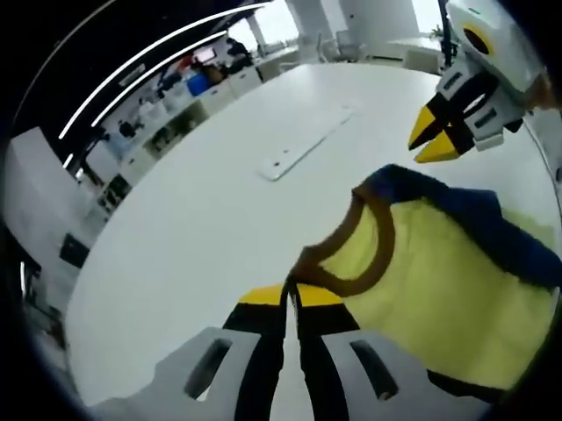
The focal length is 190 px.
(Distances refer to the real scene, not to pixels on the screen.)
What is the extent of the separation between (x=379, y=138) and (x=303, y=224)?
0.676 ft

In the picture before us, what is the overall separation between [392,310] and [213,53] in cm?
537.2

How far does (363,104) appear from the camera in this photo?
0.370 m

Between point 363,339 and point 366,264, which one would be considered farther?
point 366,264

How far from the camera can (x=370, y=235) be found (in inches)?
7.22

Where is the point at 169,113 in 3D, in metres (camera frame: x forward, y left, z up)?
(1.559, 1.299, 1.013)

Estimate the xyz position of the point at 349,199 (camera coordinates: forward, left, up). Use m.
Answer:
(0.231, -0.079, 0.008)

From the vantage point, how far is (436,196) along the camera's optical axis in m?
0.167

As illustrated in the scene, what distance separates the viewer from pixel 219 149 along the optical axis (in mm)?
450

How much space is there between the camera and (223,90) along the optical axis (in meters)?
1.702

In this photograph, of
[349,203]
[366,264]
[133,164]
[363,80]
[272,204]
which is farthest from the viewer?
[133,164]

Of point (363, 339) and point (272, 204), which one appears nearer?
point (363, 339)

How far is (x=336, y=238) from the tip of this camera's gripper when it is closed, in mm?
93

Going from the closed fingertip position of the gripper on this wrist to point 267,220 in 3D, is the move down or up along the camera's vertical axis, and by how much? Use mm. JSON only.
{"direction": "up", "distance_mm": 30}

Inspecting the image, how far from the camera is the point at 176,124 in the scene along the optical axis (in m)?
2.760

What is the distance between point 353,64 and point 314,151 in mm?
706

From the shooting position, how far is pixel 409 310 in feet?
0.412

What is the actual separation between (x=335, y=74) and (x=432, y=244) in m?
0.708

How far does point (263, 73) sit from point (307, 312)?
3838 millimetres

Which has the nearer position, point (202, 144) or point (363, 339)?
point (363, 339)

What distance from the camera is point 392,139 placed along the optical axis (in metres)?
0.271

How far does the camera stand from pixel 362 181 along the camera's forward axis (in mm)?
242

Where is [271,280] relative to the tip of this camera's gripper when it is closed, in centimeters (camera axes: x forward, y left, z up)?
(7.6, 1.6, -3.4)

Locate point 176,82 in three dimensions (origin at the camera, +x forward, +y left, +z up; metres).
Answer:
(3.808, 3.283, 3.623)

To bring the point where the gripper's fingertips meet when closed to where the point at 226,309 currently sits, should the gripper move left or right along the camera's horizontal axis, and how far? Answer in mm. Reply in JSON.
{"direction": "left", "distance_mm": 73}

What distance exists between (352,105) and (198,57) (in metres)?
4.974

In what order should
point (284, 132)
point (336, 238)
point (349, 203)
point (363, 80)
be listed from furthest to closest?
point (363, 80)
point (284, 132)
point (349, 203)
point (336, 238)
